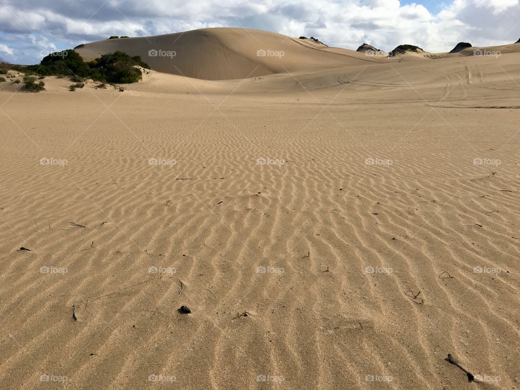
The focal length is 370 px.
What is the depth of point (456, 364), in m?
2.388
